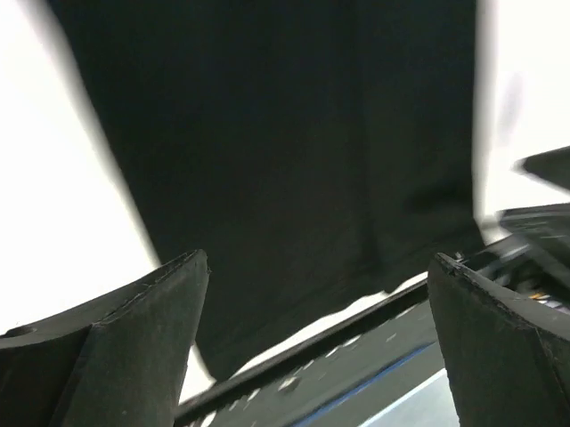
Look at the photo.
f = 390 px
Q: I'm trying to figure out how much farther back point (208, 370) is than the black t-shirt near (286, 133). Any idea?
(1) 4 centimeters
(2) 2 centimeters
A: (1) 4 centimeters
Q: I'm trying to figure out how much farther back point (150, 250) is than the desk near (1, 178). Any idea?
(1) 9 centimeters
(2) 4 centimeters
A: (2) 4 centimeters
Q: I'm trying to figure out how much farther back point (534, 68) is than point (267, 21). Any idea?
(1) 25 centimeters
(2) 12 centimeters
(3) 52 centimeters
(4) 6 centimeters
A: (2) 12 centimeters
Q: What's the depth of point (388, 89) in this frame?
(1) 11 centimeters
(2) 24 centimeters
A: (2) 24 centimeters
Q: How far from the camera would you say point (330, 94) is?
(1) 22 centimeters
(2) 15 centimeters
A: (1) 22 centimeters
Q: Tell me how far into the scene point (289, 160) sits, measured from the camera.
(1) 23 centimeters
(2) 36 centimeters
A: (1) 23 centimeters
